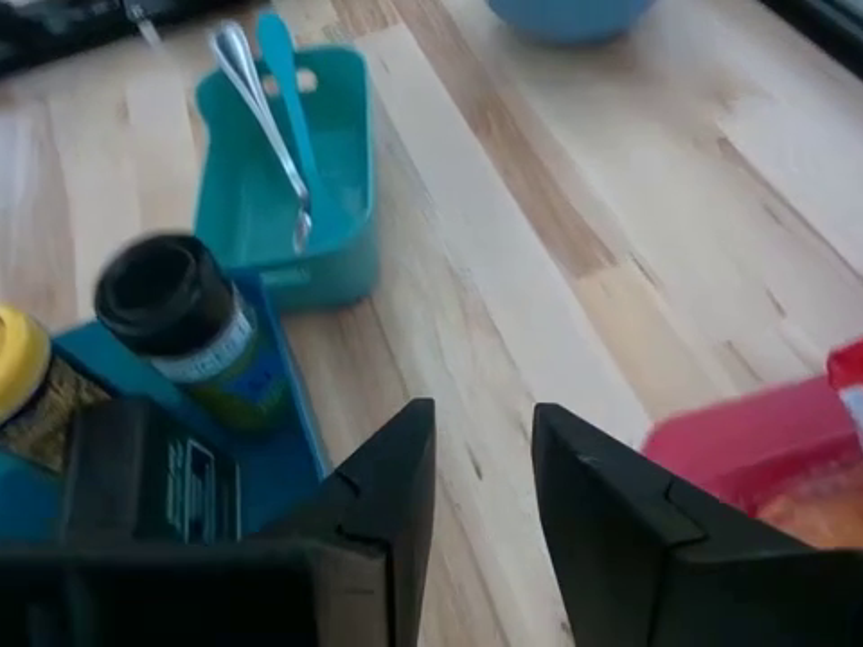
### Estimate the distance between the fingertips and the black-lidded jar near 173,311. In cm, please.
Around 13.5 cm to the black-lidded jar near 173,311.

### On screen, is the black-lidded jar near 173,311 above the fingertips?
Yes.

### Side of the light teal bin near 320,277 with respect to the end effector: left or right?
From what I can see, left.

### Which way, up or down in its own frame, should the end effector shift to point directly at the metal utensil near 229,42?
For pointing at the metal utensil near 229,42, the required vertical shift in gripper coordinates is up.

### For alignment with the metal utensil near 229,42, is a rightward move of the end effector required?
no

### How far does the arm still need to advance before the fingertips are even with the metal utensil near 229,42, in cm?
Around 28.9 cm to go.

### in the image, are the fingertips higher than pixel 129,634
Yes.

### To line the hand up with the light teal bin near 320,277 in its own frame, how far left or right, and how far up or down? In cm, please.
It's 6.5 cm left and 2.3 cm down in the gripper's frame.

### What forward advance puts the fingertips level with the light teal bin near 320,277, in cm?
Around 18.2 cm to go.

